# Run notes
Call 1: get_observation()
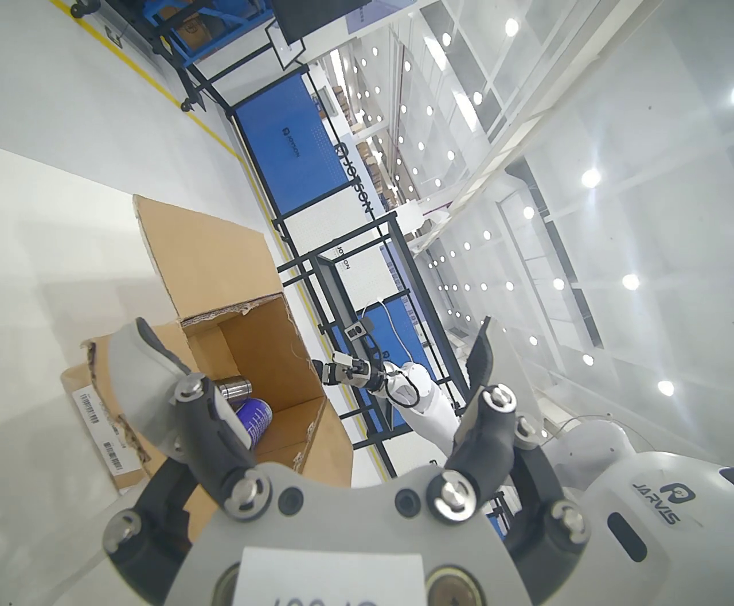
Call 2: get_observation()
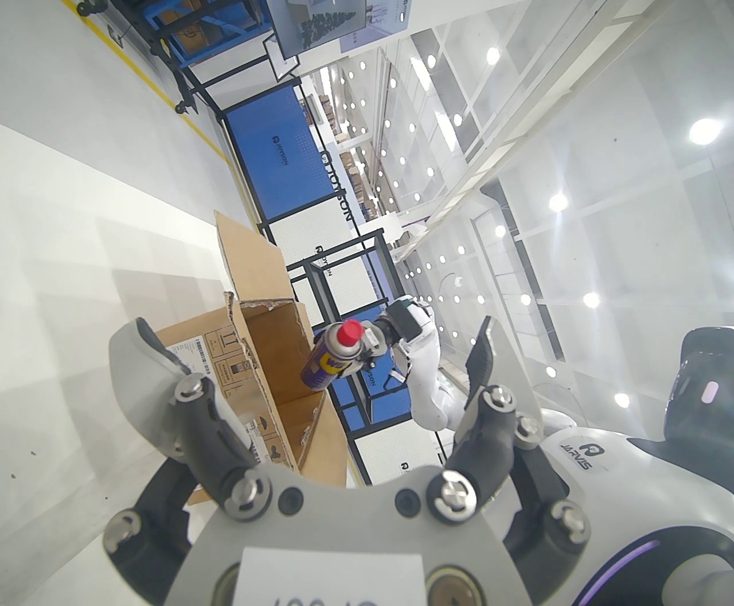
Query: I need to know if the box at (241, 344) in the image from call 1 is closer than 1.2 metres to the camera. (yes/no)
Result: yes
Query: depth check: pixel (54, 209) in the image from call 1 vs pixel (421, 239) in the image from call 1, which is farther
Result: Pixel (421, 239) in the image from call 1 is the farther one.
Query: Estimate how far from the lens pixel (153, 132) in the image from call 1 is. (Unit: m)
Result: 1.69 metres.
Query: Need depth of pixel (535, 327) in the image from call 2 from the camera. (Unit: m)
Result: Its depth is about 5.06 metres.
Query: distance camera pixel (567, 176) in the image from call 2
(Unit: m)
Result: Close to 3.81 metres.
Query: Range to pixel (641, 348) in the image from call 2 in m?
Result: Pixel (641, 348) in the image from call 2 sits about 3.63 metres away.
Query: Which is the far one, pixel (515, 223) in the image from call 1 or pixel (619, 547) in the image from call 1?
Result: Pixel (515, 223) in the image from call 1 sits farther back.
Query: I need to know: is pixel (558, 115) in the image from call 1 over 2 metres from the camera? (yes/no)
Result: yes
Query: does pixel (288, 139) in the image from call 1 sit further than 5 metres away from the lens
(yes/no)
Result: no
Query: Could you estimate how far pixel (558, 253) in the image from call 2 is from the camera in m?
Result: It's roughly 4.31 metres from the lens.
